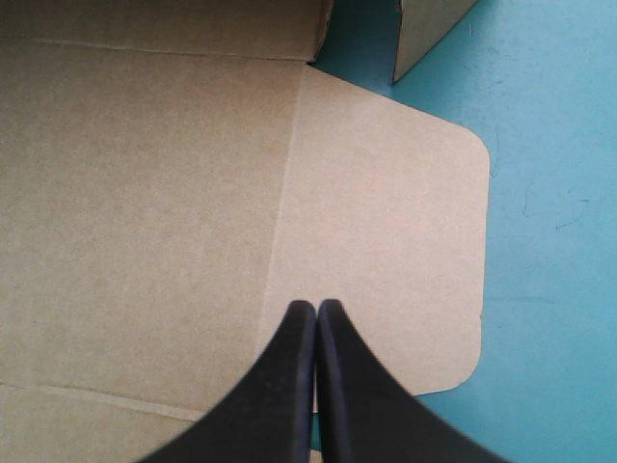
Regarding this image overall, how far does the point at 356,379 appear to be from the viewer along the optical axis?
0.269 ft

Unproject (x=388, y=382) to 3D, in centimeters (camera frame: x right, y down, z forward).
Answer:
(1.4, 2.9, 8.1)

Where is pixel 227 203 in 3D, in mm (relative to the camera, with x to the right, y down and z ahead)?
(-38, -3, 226)

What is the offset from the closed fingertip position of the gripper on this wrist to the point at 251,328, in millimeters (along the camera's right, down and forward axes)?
(-26, 21, 88)

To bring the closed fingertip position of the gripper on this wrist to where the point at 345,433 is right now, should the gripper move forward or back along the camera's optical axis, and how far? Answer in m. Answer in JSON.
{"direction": "back", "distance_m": 0.057}

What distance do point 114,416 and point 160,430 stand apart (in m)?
0.020

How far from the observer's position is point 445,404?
191 millimetres

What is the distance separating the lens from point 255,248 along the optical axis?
22.0 centimetres

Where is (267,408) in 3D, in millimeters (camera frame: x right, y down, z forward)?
(-6, 31, 73)

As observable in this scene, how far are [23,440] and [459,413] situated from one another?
0.600ft

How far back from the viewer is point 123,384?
0.203 m

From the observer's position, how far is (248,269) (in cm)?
21.8

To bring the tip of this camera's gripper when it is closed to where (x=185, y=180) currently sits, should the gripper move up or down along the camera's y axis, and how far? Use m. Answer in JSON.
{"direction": "up", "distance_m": 0.046}

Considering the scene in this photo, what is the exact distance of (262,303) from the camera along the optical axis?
0.699 ft

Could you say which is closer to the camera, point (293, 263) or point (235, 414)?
point (235, 414)

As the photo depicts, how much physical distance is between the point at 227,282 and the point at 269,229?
3.1 centimetres

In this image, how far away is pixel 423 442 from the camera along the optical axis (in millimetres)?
63

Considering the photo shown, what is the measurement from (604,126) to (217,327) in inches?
7.72

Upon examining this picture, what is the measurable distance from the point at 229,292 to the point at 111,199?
72mm

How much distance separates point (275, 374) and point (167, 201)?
15.6 cm

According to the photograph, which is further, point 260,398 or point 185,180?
point 185,180

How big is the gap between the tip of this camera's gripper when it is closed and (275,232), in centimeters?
10.2

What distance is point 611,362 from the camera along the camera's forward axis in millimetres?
192

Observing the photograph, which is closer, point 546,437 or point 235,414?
point 235,414

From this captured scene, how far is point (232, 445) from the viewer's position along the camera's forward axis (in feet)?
0.205
